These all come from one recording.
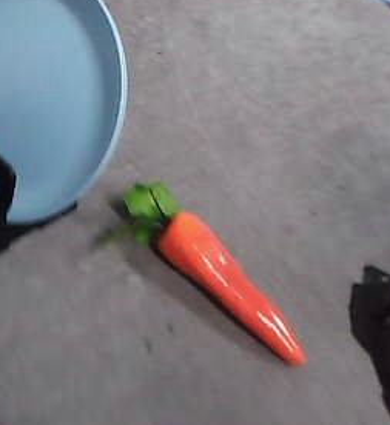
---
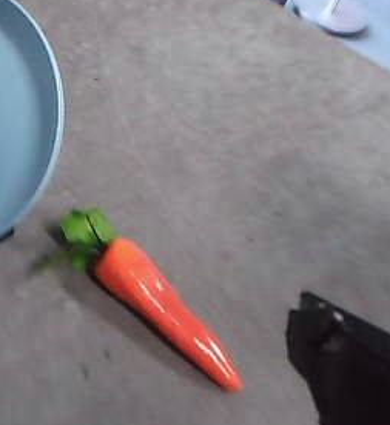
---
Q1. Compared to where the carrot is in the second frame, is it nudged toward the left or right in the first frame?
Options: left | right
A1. right

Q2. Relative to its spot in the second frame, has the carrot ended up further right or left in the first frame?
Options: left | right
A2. right

